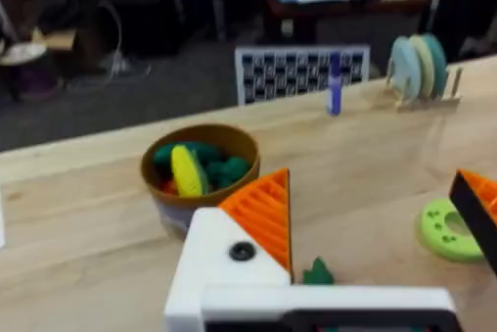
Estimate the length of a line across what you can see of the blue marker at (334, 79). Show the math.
Physical size ≈ 11.3 cm
Edges: (334, 52), (334, 115)
Size in the image = 115 − 52 = 63 px
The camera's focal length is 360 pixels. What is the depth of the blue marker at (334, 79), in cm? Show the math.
Depth = focal length × physical size ÷ size in the image = 360 × 11.3 ÷ 63 = 64.6 cm
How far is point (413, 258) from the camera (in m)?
0.423
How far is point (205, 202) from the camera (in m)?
0.393
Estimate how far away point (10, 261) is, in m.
0.440
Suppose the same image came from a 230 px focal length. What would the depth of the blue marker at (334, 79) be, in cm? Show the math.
Depth = focal length × physical size ÷ size in the image = 230 × 11.3 ÷ 63 = 41.3 cm
